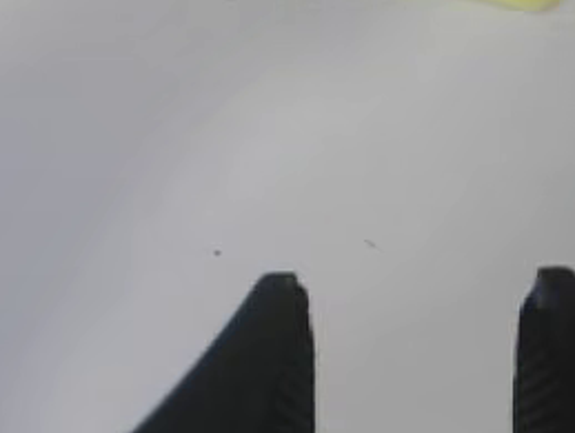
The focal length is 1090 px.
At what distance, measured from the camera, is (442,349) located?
263 mm

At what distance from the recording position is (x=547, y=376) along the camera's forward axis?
0.326ft

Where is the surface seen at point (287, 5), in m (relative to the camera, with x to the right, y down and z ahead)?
(0.000, -0.046, 0.237)

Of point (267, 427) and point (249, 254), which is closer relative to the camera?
point (267, 427)

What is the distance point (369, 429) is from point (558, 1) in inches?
4.34

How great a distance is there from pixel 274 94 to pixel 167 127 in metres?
0.024

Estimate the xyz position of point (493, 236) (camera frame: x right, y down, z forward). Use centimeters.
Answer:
(4.9, 0.5, 25.7)

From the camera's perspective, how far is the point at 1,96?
9.23 inches

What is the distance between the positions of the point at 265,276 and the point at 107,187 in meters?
0.128

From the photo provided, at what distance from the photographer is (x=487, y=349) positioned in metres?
0.264

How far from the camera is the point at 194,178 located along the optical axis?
0.801 ft

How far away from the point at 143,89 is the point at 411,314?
0.266 ft

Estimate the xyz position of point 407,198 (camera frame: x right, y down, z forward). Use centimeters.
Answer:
(2.8, -0.4, 25.2)

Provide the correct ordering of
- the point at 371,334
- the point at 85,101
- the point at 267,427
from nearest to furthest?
the point at 267,427 < the point at 85,101 < the point at 371,334

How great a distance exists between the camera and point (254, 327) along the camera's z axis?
0.343ft

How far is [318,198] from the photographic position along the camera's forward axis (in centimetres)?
24.9

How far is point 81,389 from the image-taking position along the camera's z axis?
253 millimetres

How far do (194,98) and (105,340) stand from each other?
57mm

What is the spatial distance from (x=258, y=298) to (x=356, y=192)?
0.455 ft

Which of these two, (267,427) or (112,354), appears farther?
(112,354)

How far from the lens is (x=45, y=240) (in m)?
0.243

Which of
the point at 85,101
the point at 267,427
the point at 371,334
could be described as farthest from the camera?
the point at 371,334
